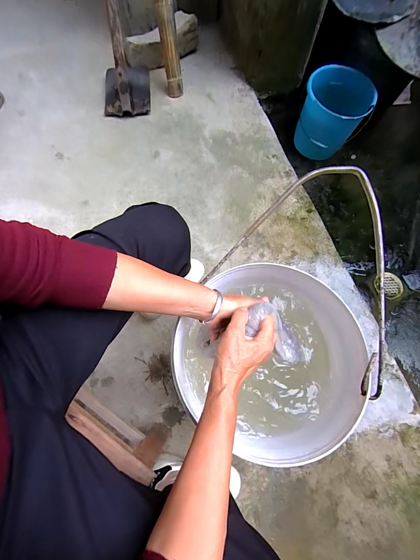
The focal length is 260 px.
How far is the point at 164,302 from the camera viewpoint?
344mm

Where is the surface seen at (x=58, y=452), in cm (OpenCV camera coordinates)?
(-16.8, 19.1, 28.4)

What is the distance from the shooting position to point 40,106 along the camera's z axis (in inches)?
41.67

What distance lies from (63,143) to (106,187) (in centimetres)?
32.8

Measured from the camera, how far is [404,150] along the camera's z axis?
1406mm

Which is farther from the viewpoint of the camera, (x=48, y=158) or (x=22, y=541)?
(x=48, y=158)

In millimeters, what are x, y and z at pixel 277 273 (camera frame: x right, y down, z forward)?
(124, -11, 469)

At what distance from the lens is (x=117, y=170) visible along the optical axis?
0.897 m

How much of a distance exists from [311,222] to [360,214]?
1.294 feet

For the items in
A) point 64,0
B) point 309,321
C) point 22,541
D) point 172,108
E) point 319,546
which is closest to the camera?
point 22,541

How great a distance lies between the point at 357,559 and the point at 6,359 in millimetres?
860

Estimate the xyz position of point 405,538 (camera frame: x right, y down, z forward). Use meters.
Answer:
(0.466, 0.618, 0.612)

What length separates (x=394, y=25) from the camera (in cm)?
101.4

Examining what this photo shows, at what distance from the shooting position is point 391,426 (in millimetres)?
683

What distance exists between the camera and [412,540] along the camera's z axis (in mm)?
614

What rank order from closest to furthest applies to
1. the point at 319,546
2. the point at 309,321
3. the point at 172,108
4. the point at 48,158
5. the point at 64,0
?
the point at 309,321 < the point at 319,546 < the point at 48,158 < the point at 172,108 < the point at 64,0

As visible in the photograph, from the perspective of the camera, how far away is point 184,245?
0.398 m

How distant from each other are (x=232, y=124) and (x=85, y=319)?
1042mm

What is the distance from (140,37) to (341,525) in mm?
1783

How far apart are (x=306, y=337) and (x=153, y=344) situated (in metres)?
0.443

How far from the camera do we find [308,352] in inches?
19.62

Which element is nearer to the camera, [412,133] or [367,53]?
[367,53]

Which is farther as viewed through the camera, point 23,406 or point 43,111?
point 43,111
